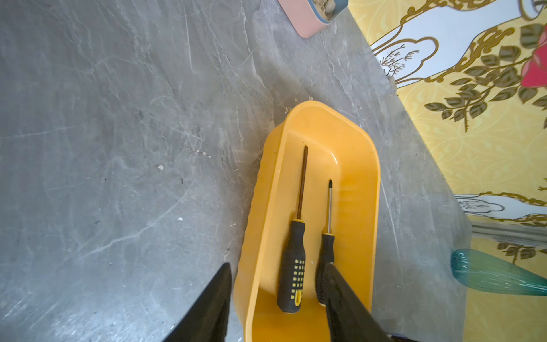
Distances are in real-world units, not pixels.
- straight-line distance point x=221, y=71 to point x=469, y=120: 22.4 in.
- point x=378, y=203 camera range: 10.2 in.
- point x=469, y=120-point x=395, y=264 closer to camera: Point x=395, y=264.
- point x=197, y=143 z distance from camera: 7.9 in.
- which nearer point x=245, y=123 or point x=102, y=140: Point x=102, y=140.
